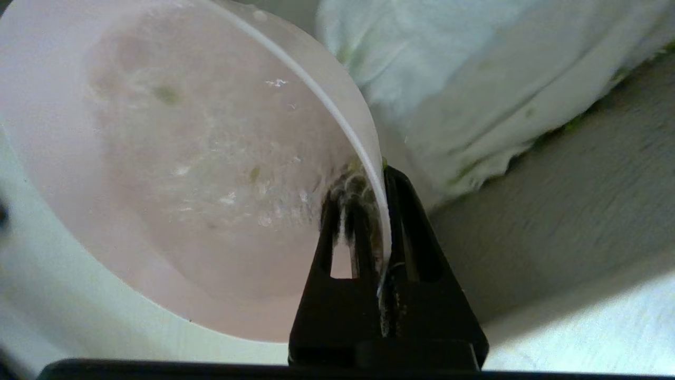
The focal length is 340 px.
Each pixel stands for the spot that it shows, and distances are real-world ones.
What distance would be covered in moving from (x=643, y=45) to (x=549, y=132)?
10.6cm

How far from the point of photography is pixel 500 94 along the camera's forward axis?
35.8 centimetres

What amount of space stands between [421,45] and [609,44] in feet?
0.58

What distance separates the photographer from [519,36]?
338mm

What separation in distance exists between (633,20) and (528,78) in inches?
3.73

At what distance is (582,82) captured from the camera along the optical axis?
332 millimetres

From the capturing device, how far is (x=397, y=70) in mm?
377

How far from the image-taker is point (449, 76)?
36.7 cm

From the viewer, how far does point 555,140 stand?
1.143 ft

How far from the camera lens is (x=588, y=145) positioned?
31.0 centimetres

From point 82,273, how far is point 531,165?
1.479 feet

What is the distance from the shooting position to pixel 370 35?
1.210 ft

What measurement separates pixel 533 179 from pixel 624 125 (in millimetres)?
84

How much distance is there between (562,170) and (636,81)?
0.12m

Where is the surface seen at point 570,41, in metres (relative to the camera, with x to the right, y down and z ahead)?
(0.224, -0.144, 0.327)

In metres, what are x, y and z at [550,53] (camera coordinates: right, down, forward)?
(0.209, -0.136, 0.334)

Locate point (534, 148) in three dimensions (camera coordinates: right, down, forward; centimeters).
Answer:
(20.8, -4.4, 36.1)

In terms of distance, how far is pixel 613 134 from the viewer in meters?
0.30
